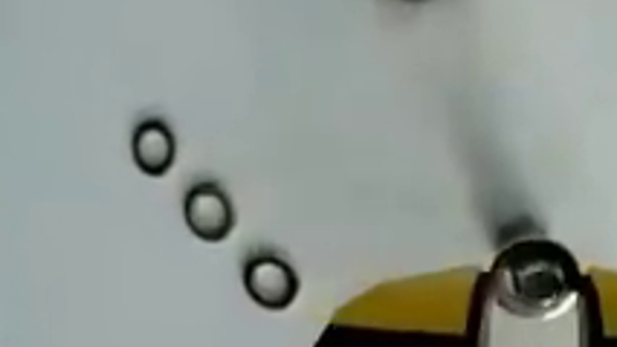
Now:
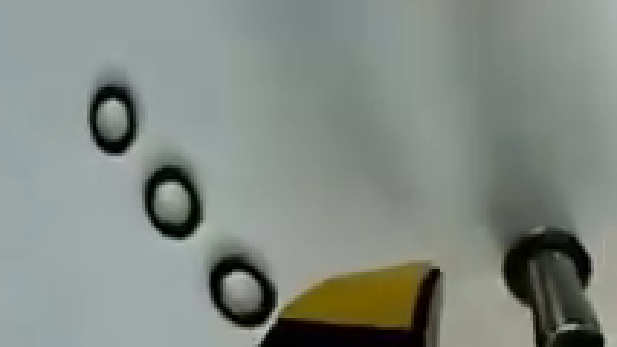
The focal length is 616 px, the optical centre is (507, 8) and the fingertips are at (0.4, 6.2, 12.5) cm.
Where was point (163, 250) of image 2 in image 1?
[200, 252]
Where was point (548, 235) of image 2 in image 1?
[529, 243]
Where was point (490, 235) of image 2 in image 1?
[484, 241]
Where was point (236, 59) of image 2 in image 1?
[255, 92]
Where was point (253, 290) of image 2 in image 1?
[280, 279]
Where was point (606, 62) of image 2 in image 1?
[557, 87]
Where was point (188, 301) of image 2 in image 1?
[223, 292]
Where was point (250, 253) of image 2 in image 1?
[279, 249]
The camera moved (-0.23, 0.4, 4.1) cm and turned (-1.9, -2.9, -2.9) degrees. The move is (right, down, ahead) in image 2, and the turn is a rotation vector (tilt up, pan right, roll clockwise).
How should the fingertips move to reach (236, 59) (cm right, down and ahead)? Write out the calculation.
In image 1: (255, 92)
Lens distortion: large, but it has little effect on this depth
With the camera's turn undone = (255, 92) rotated by (1.9, 2.9, 2.9) degrees = (288, 58)
Parallax in x = 288 − 236 = 52 px
Pixels from centre = 288 − 507 = -219 px
Depth = (focal length × move right − pixels from centre × move ahead) / parallax = (616 × (-0.23) − (-219) × 4.1) / 52 = (-141.68 − (-897.9)) / 52 = 756.22 / 52 = 14.5 cm
Right of the camera ≈ -6.9 cm
Down from the camera ≈ 1.3 cm
From the fingertips = (right, down, depth) − fingertips = (-6.9, 1.3, 14.5) − (0.4, 6.2, 12.5) = (-7.3, -4.9, 2.0) cm
If I closed now, would that point be between the fingertips? no
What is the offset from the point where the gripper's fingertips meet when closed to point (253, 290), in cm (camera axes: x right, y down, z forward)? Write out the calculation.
In image 1: (280, 279)
Lens distortion: large, but it has little effect on this depth
With the camera's turn undone = (280, 279) rotated by (1.9, 2.9, 2.9) degrees = (305, 240)
Parallax in x = 305 − 253 = 52 px
Pixels from centre = 305 − 507 = -202 px
Depth = (focal length × move right − pixels from centre × move ahead) / parallax = (616 × (-0.23) − (-202) × 4.1) / 52 = (-141.68 − (-828.2)) / 52 = 686.52 / 52 = 13.2 cm
Right of the camera ≈ -6.3 cm
Down from the camera ≈ 7.0 cm
From the fingertips = (right, down, depth) − fingertips = (-6.3, 7.0, 13.2) − (0.4, 6.2, 12.5) = (-6.7, 0.8, 0.7) cm
If I closed now, would that point be between the fingertips? no
